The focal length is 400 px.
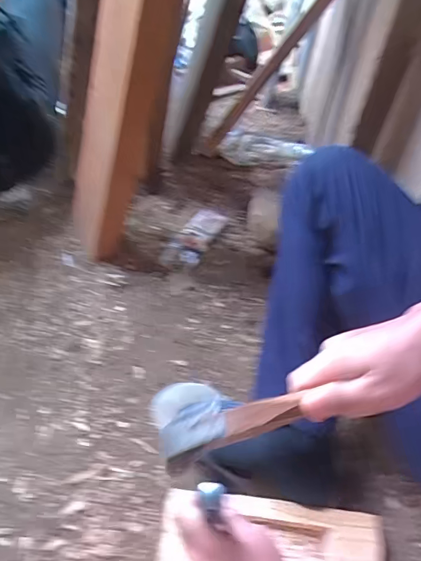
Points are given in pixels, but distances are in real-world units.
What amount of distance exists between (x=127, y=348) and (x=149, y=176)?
0.512 meters

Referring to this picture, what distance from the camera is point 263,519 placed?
51.4 cm

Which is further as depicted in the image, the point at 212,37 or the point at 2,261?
the point at 212,37

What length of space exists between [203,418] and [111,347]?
0.502 m

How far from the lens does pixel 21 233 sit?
37.11 inches

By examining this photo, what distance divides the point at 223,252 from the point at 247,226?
0.114m

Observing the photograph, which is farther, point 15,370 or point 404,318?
point 15,370

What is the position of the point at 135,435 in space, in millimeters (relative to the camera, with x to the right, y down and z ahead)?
(-122, 252, 645)

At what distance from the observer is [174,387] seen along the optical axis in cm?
64.7

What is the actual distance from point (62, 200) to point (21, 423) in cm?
59.8

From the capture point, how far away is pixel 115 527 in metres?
0.552

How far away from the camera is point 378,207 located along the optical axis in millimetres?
458

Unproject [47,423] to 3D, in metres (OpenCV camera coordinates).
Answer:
(-0.266, 0.233, 0.649)

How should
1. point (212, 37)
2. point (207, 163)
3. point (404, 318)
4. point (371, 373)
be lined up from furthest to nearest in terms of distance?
1. point (212, 37)
2. point (207, 163)
3. point (404, 318)
4. point (371, 373)

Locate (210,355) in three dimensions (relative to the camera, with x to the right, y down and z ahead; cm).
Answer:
(0.0, 13.6, 72.7)

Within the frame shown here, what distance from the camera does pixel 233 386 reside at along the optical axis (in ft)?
2.250

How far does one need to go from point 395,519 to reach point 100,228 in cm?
76.6

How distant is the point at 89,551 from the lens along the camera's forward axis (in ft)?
1.745

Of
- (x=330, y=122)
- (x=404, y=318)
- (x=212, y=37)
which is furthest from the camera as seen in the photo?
(x=212, y=37)

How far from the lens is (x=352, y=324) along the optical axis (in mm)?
448

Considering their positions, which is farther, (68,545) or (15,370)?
(15,370)

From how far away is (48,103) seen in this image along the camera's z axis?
92.2 cm

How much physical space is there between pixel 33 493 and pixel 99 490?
3.69 inches
